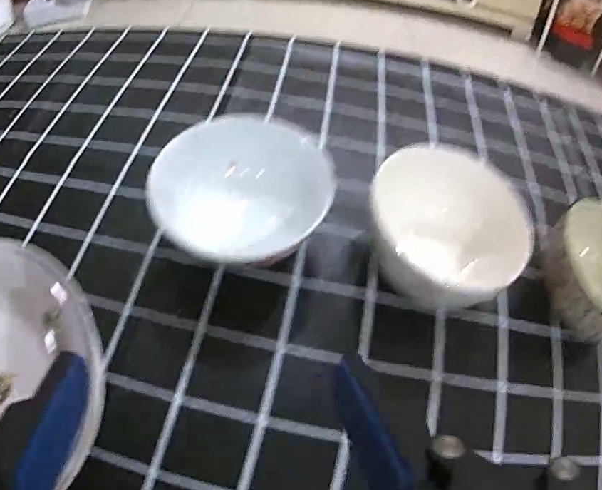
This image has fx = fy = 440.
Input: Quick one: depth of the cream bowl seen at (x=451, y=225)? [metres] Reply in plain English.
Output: From where the picture was taken, the cream bowl seen at (x=451, y=225) is about 0.301 m away.
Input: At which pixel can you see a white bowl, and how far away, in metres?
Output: (x=241, y=197), 0.296 m
